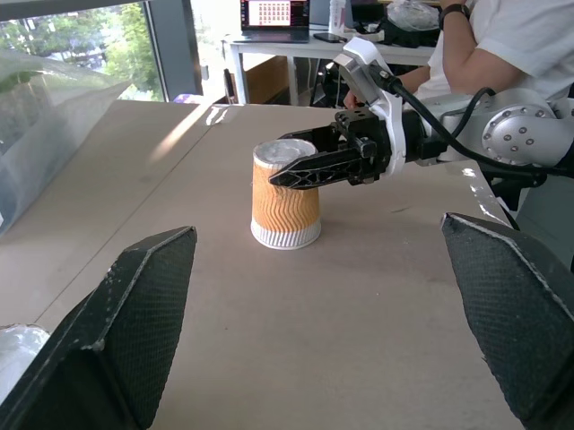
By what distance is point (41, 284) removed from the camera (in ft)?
0.98

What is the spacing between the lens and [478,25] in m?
0.80

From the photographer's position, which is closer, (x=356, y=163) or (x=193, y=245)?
(x=193, y=245)

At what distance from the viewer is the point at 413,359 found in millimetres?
240

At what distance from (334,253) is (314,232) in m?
0.03

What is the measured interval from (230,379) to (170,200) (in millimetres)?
235

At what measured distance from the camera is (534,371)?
0.06m

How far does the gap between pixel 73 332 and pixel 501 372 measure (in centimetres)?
8.3

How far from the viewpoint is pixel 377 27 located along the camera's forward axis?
4.496ft

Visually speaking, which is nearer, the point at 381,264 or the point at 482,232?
the point at 482,232

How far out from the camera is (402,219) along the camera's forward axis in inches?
14.37

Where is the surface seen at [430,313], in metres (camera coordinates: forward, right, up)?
(0.270, 0.109, -0.075)

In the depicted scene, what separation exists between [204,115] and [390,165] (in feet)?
1.35

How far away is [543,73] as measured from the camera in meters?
0.71

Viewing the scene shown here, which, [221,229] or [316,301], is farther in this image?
[221,229]

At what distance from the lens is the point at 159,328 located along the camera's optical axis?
0.242ft

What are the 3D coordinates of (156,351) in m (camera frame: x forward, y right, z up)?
(0.072, -0.027, -0.028)

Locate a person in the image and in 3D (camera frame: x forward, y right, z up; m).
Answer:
[503,45], at (0.698, 0.429, 0.341)
